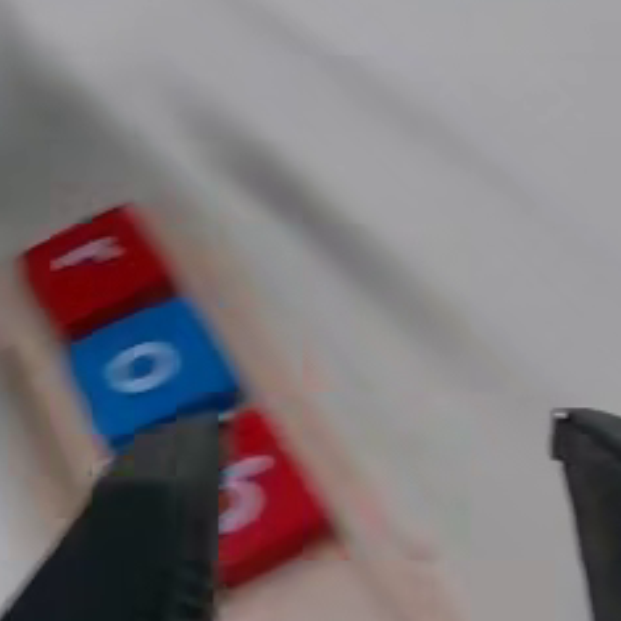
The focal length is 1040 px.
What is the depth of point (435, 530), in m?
0.199
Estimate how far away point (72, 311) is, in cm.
22.4
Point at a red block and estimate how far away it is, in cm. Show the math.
Location: (96, 272)
Opposite edges: (37, 304), (154, 245)
Apparent size = √((154 - 37)² + (304 - 245)²) = 131 px
True size ≈ 2.9 cm
Distance = focal length · true size / apparent size = 1040 · 2.9 / 131 = 23.0 cm
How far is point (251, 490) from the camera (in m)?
0.197
